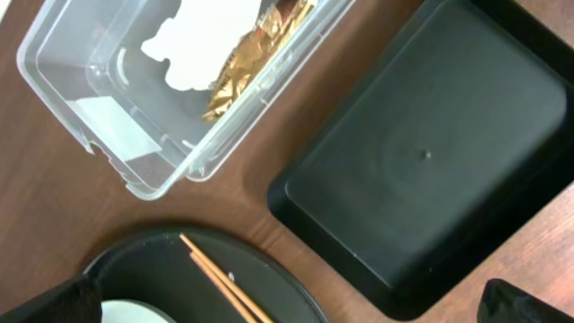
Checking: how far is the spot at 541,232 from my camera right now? approximately 37.4cm
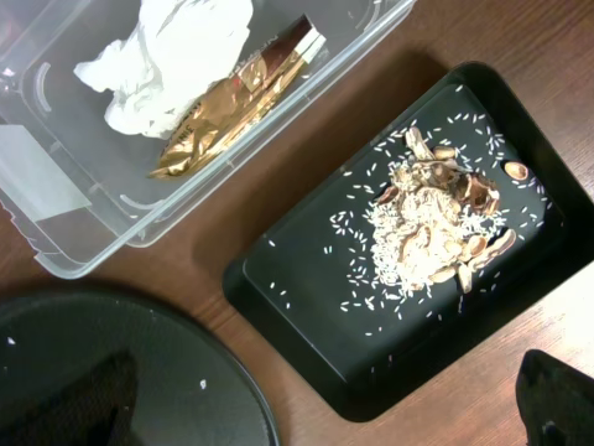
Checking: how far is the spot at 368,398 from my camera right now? approximately 36.8cm
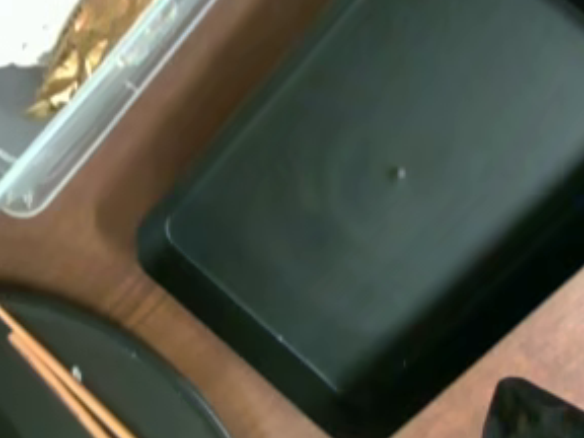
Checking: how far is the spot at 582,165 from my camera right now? approximately 39.6cm
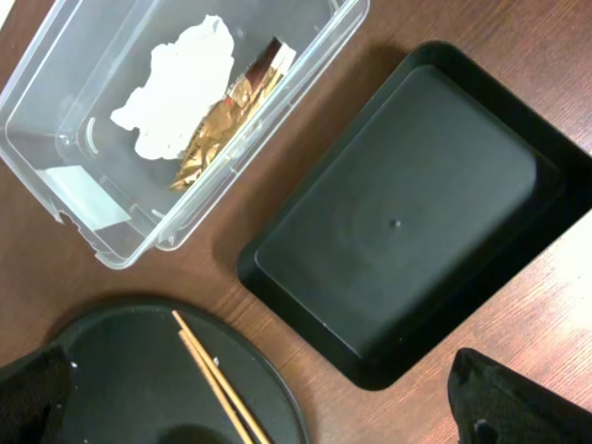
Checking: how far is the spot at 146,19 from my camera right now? approximately 39.5cm
